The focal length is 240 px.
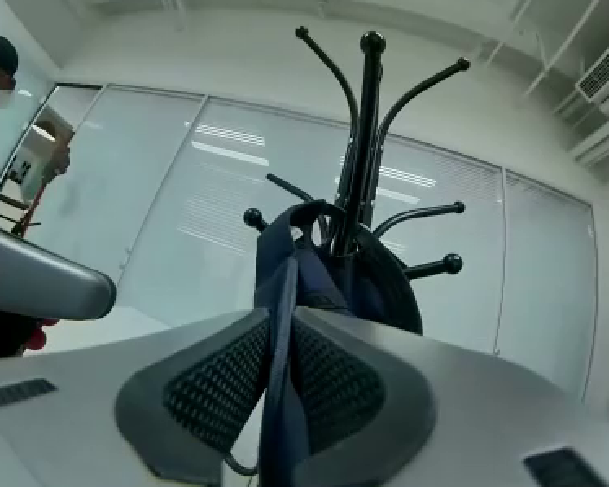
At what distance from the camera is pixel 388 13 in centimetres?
140.4

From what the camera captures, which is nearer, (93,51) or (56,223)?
(56,223)

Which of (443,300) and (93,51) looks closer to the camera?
(443,300)

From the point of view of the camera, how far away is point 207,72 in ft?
4.79

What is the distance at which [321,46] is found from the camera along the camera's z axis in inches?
59.34

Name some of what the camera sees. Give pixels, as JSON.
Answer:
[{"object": "dark fabric", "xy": [279, 272]}]

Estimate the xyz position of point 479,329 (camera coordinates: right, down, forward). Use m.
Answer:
(0.995, 0.523, 1.274)

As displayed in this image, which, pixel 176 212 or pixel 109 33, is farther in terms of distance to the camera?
pixel 109 33

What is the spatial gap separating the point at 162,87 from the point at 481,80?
2545 mm

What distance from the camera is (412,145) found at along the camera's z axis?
1405mm

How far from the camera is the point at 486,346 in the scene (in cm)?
126.1

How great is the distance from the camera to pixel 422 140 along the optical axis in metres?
1.40

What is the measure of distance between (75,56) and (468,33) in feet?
12.69

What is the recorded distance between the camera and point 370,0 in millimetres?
1243

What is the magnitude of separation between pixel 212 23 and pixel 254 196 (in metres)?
1.74

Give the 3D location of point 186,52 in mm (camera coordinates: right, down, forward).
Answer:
(-960, -1535, 1486)

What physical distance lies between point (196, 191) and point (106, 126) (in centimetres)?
102.2

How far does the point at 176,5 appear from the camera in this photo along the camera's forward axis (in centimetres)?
140.3
